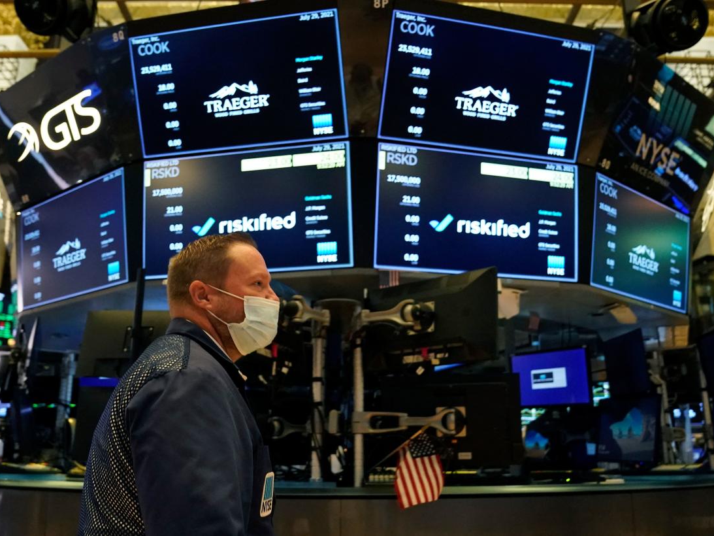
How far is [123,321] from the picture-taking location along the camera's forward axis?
4771 mm

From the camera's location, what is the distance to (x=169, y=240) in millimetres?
5091

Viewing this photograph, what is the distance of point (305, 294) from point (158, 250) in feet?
3.71

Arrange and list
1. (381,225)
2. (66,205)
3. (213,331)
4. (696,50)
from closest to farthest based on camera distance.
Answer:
(213,331) → (381,225) → (66,205) → (696,50)

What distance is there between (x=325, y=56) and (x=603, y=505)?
10.7ft

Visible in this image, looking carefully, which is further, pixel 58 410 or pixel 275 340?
pixel 58 410

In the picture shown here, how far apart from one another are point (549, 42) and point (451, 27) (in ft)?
2.54

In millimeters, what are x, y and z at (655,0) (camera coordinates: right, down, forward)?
(2518, -2258, 5948)

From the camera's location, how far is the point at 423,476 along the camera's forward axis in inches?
125

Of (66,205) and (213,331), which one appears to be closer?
(213,331)

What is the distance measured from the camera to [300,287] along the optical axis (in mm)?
5088

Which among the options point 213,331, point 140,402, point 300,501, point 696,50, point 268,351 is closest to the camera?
point 140,402

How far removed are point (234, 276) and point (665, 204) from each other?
5229 mm

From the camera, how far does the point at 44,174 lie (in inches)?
231

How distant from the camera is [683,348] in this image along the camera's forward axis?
610 cm

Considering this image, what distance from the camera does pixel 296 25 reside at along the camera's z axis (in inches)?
189

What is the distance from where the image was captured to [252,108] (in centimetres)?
496

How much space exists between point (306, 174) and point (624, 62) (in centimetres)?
256

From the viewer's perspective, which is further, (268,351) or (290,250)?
(290,250)

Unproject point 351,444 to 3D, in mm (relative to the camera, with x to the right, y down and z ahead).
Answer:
(-29, 957, 3805)

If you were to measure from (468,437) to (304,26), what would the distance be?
2.96m

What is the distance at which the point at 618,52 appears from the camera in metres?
5.26

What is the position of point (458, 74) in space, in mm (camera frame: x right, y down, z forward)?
(711, -1358, 4934)
